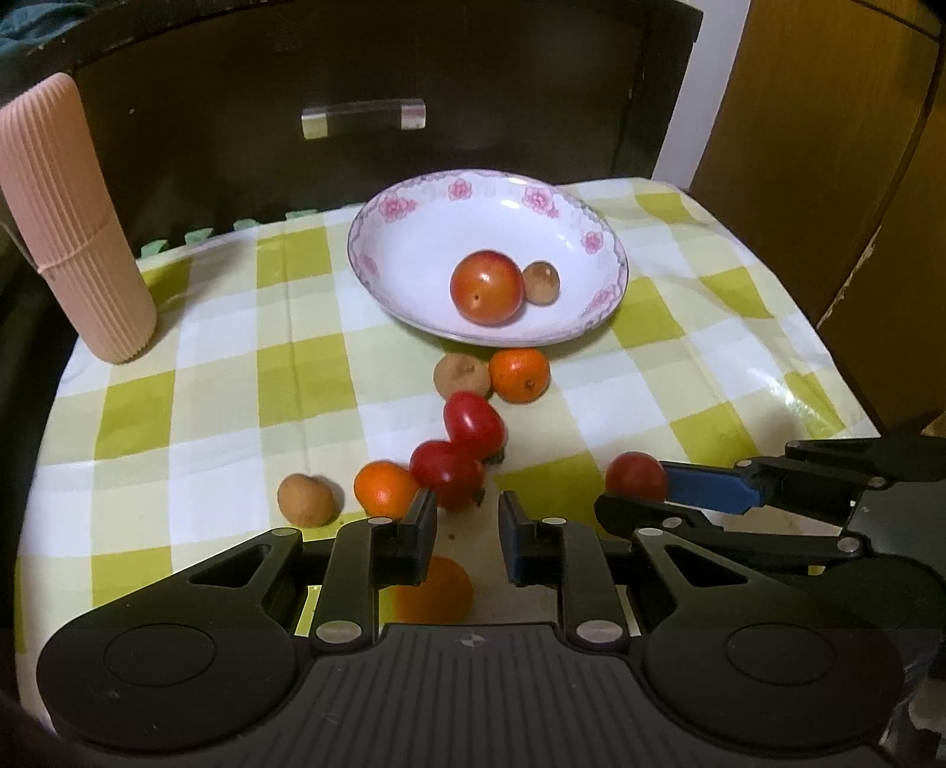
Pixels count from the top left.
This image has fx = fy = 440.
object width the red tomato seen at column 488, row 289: 43 mm
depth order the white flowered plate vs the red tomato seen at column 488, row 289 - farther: the white flowered plate
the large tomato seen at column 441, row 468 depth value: 197 mm
